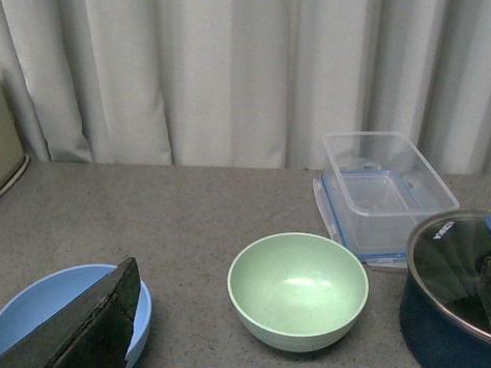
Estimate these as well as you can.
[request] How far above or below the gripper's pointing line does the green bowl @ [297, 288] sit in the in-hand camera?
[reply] Approximately 0.264m down.
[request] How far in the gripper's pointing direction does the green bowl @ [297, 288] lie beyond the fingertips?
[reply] Something like 0.252m.
